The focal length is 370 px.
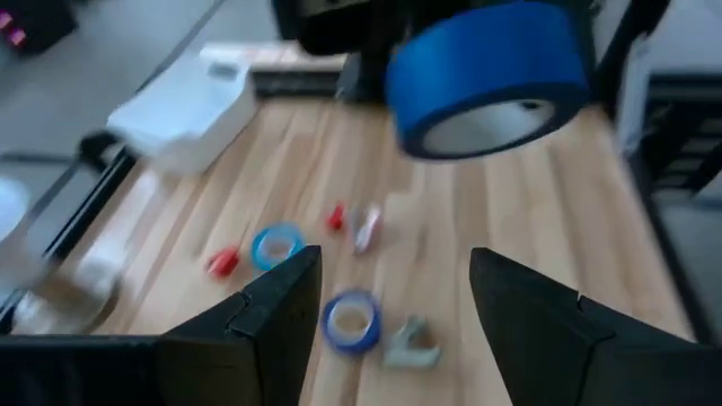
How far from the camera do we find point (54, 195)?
6.297 feet

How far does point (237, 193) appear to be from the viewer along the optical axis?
1.768ft

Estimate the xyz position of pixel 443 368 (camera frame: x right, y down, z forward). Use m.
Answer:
(0.081, 0.161, 0.363)

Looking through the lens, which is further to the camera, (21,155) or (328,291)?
(21,155)

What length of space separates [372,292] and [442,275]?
8.4cm

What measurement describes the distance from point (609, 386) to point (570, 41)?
84 millimetres

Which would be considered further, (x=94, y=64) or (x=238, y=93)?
(x=94, y=64)

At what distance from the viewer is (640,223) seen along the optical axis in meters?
0.448

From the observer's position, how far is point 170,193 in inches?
21.71

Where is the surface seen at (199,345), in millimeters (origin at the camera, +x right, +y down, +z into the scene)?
(-19, 17, 43)

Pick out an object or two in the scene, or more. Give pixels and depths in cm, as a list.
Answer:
- blue roll (487, 74): 9.2 cm
- light-blue tape roll (276, 245): 44.9 cm

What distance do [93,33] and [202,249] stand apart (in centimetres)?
380.8

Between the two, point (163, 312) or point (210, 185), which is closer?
point (163, 312)

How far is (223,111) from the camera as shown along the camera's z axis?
56.4 centimetres

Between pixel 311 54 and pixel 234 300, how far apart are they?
159 mm

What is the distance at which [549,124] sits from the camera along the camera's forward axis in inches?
4.94

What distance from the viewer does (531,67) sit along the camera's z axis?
0.091m

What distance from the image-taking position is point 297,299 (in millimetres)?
81
